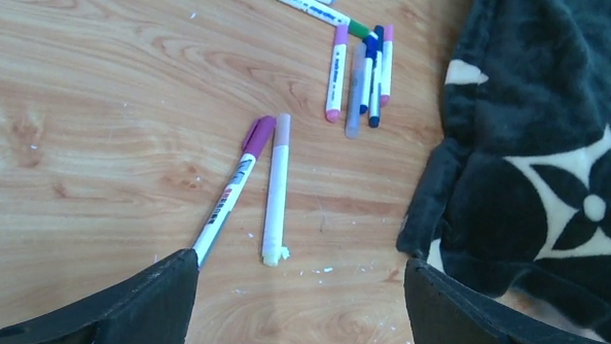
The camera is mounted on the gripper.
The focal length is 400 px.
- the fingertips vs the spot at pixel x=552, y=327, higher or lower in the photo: higher
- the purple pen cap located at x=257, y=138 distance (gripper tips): 16.5 centimetres
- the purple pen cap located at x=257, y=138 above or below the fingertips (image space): above
